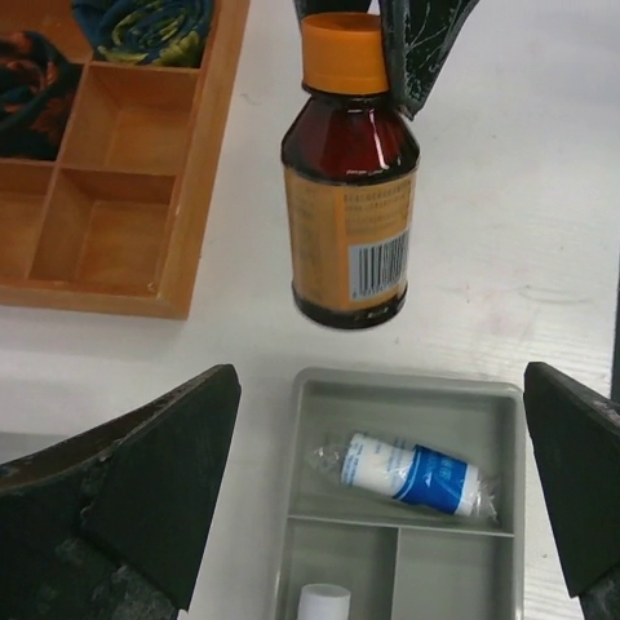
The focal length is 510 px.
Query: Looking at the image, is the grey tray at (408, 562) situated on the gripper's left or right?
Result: right
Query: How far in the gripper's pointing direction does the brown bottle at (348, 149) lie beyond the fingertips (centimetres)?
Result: 4.4
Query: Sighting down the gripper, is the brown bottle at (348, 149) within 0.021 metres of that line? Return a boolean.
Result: false
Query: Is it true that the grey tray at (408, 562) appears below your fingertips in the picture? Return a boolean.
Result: true
